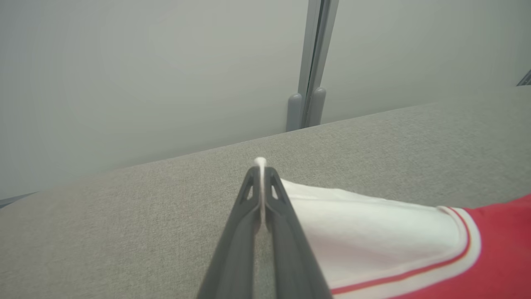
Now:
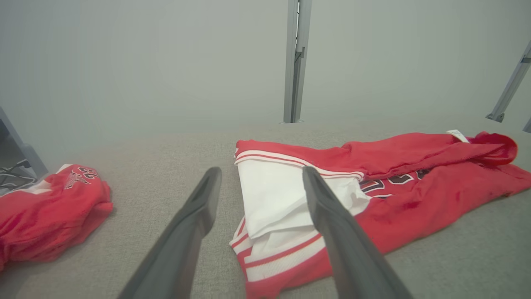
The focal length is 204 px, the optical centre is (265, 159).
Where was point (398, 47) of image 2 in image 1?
out of view
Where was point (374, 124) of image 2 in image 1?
[463, 134]
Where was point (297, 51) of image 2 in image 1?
out of view
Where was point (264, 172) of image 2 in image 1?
out of view
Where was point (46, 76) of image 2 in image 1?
out of view
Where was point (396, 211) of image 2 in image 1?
out of view
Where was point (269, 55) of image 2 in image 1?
out of view
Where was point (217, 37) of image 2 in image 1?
out of view
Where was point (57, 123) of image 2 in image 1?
out of view
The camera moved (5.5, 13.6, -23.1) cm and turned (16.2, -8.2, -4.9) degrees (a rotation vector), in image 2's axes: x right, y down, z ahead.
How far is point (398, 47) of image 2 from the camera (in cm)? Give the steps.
In image 1: out of view, so can't triangulate
Estimated depth ≈ 70.9 cm
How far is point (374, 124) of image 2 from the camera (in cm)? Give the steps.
In image 1: (463, 134)
Lens distortion: too large to triangulate
Estimated depth ≈ 44.7 cm
